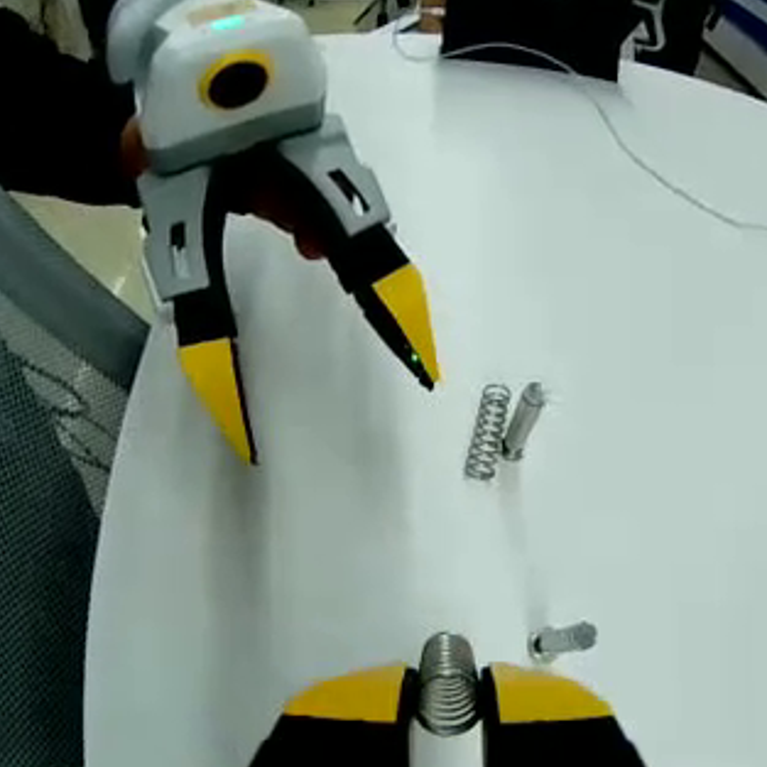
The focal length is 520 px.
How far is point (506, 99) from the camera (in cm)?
47.0
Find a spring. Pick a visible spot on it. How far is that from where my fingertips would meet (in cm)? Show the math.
Where the fingertips would meet: pixel (465, 661), depth ≈ 12.5 cm
Spring: pixel (486, 437), depth ≈ 27.3 cm
Forward = object depth - fingertip depth = 27.3 - 12.5 = 14.8 cm
Right of the fingertips ≈ 1.5 cm
Down from the fingertips ≈ -5.5 cm
Distance = √(forward² + right² + down²) = √(14.8² + 1.5² + (-5.5)²) = 15.9 cm
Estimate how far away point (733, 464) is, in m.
0.28
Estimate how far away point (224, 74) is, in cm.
13.4
